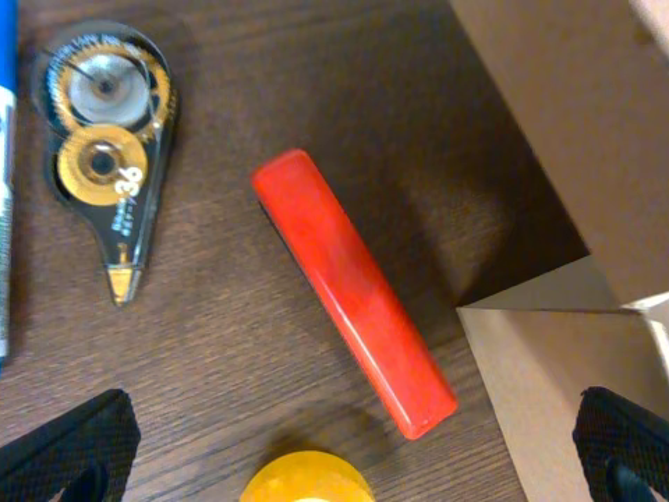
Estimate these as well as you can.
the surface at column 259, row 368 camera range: 6.9 inches
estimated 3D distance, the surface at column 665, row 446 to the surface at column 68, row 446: 3.8 inches
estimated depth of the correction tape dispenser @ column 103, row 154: 6.5 inches
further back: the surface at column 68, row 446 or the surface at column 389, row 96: the surface at column 389, row 96
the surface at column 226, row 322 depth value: 6.9 inches
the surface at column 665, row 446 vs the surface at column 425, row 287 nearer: the surface at column 665, row 446
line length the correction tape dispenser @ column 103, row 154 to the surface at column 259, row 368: 3.8 inches
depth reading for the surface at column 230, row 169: 7.2 inches
